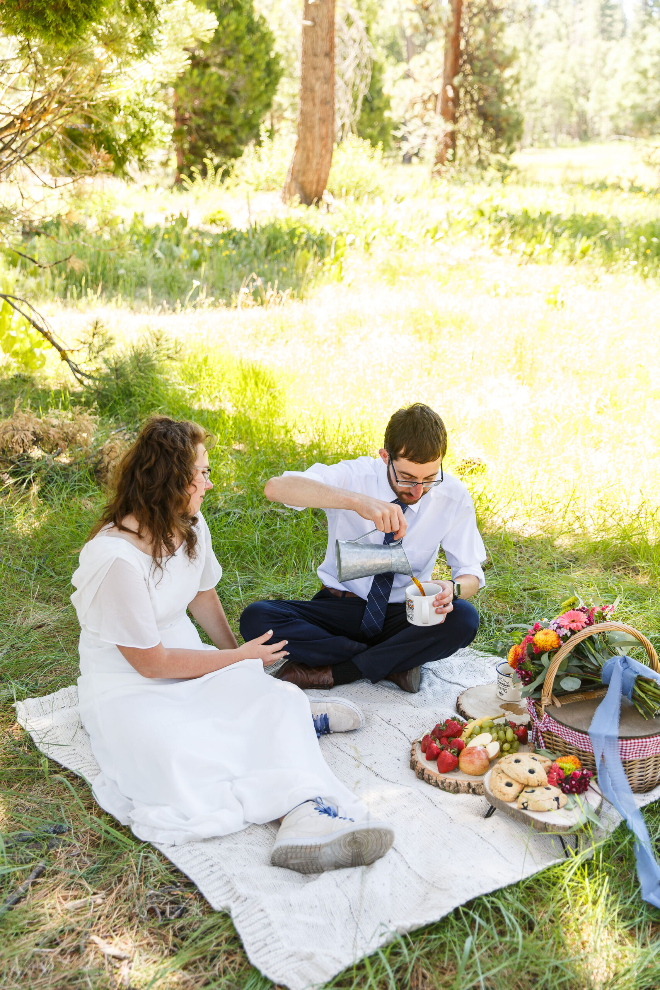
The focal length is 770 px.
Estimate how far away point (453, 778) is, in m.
2.461
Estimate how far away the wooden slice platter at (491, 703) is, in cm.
284.8
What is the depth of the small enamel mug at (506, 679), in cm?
285.0
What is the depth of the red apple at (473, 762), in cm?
246.3
